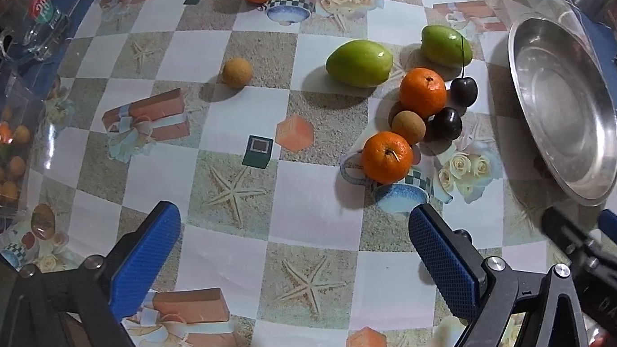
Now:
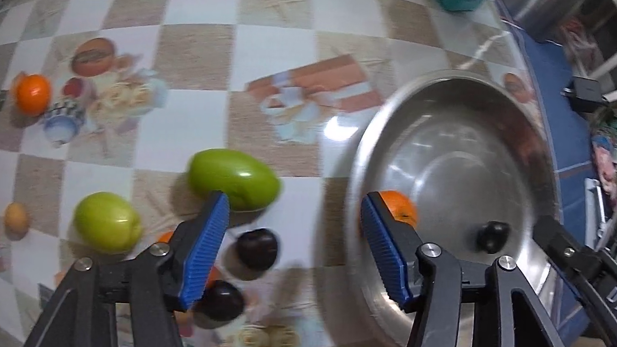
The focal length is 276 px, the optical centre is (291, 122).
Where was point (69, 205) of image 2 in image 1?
[305, 63]
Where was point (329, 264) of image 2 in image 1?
[498, 114]
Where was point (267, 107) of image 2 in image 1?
[447, 18]
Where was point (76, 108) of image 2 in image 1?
[302, 1]
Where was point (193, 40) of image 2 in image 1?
out of view
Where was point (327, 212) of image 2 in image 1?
[491, 81]
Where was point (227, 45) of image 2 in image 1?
out of view
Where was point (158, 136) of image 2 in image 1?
[384, 24]
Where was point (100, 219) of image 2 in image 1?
[371, 51]
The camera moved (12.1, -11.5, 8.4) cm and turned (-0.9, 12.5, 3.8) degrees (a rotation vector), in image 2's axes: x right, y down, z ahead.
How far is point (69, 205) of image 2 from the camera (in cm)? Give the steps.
In image 1: (305, 63)
Lens distortion: too large to triangulate
Estimated depth ≈ 14.8 cm
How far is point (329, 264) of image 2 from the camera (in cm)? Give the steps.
In image 1: (498, 114)
Lens distortion: too large to triangulate
Estimated depth ≈ 16.1 cm
